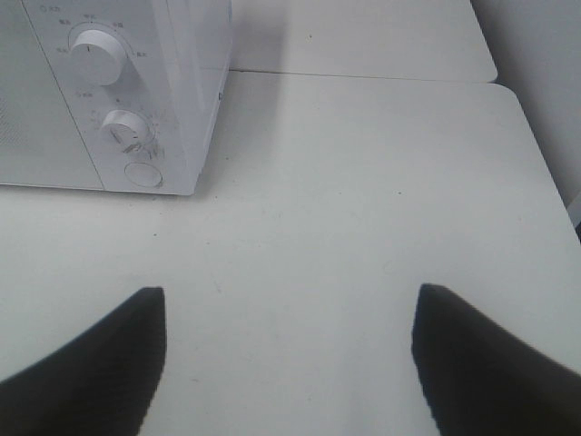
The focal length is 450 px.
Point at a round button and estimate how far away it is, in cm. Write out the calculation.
Position in the image: (100, 56)
Edges: (86, 80), (109, 35)
Size in the image = sqrt((109 - 86)^2 + (80 - 35)^2) = 51 px
Actual size: about 4.0 cm
Distance from the camera = focal length * actual size / size in the image = 450 * 4.0 / 51 = 35.3 cm
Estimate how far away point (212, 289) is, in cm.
42.2
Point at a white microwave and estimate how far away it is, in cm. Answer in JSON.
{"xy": [112, 84], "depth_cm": 36.8}
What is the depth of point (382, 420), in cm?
35.3
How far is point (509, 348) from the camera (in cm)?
8.6
